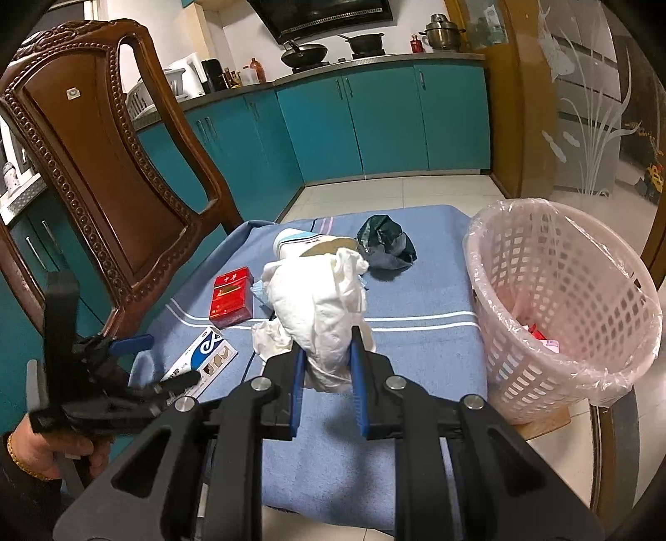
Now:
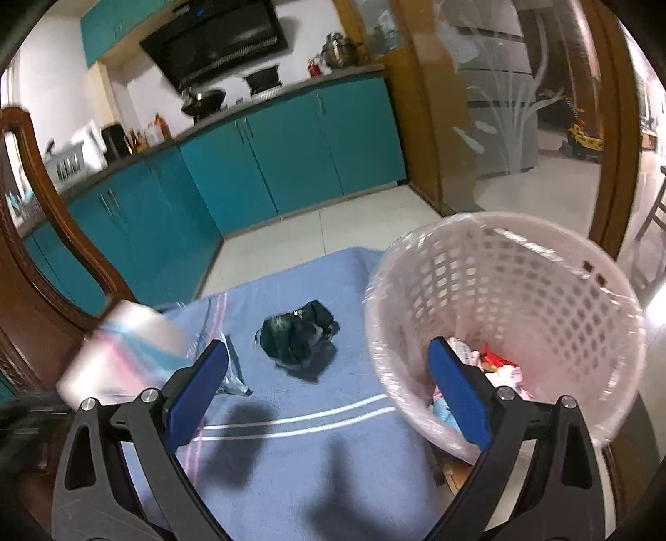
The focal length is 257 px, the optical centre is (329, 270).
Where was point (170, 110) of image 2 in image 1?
[267, 57]
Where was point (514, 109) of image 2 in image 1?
[598, 130]
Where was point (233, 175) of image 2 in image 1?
[326, 128]
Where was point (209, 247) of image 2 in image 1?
[291, 190]
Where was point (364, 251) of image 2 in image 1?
[457, 211]
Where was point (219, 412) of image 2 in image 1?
hidden
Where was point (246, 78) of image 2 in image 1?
[349, 40]
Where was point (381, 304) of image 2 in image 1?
[480, 241]
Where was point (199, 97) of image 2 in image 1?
[301, 48]
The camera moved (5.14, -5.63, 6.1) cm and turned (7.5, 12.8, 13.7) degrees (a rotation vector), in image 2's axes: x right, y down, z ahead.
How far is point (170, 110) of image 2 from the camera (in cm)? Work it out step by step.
In image 1: (267, 57)
Lens distortion: too large to triangulate
Depth ≈ 141.3 cm
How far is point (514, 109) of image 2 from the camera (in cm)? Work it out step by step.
In image 1: (598, 130)
Lens distortion: too large to triangulate
Depth ≈ 41.6 cm
